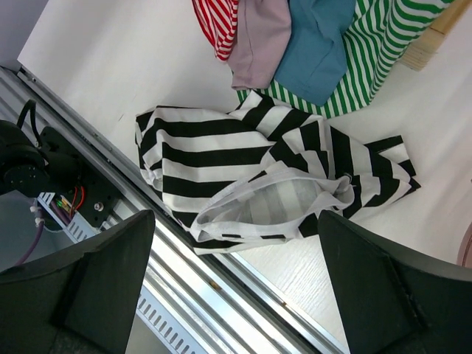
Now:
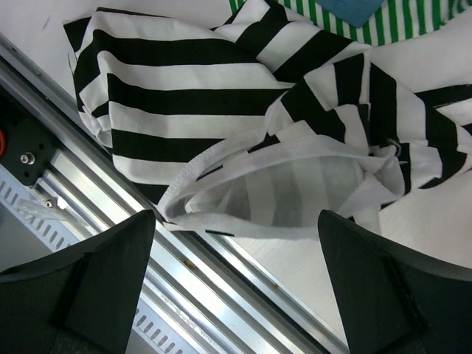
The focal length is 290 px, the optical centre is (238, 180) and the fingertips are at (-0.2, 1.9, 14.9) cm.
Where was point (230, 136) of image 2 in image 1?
[240, 178]
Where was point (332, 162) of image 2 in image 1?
[300, 184]
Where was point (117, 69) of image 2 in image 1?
[168, 140]
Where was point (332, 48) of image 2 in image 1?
[299, 119]
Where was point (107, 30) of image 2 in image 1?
[162, 118]
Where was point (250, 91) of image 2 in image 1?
[251, 148]
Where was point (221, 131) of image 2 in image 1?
[233, 176]
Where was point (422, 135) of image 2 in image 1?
[369, 169]
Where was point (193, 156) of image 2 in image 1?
[215, 193]
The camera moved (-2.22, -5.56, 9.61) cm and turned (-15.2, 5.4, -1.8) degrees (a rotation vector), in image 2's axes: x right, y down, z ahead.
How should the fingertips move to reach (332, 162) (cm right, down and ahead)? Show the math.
Match in image 1: (300, 184)
Lens distortion: small
With the camera's turn undone = (300, 184) rotated by (15.2, -5.4, 1.8) degrees = (274, 108)
Shift in x = 274 − 332 = -58 px
Pixels from centre = 274 − 238 = 36 px
Depth = (focal length × move right − pixels from centre × move ahead) / shift = (290 × (-2.22) − 36 × 9.61) / (-58) = (-643.8 − 345.96) / (-58) = -989.76 / (-58) = 17.1 cm
Right of the camera = (x − centre x) × depth / focal length = (332 − 238) × 17.1 / 290 = 5.5 cm
Down from the camera = (y − centre y) × depth / focal length = (162 − 180) × 17.1 / 290 = -1.1 cm
From the fingertips = (right, down, depth) − fingertips = (5.5, -1.1, 17.1) − (-0.2, 1.9, 14.9) = (5.7, -3.0, 2.2) cm
Is that point where the fingertips would close? no
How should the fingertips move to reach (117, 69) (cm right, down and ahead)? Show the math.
Match in image 1: (168, 140)
Lens distortion: small
With the camera's turn undone = (168, 140) rotated by (15.2, -5.4, 1.8) degrees = (134, 51)
Shift in y = 51 − 69 = -18 px
Pixels from centre = 51 − 180 = -129 px
Depth = (focal length × move down − pixels from centre × move ahead) / shift = (290 × (-5.56) − (-129) × 9.61) / (-18) = (-1612.4 − (-1239.69)) / (-18) = -372.71 / (-18) = 20.7 cm
Right of the camera = (x − centre x) × depth / focal length = (117 − 238) × 20.7 / 290 = -8.6 cm
Down from the camera = (y − centre y) × depth / focal length = (69 − 180) × 20.7 / 290 = -7.9 cm
From the fingertips = (right, down, depth) − fingertips = (-8.6, -7.9, 20.7) − (-0.2, 1.9, 14.9) = (-8.4, -9.8, 5.8) cm
Is that point where the fingertips would close? no
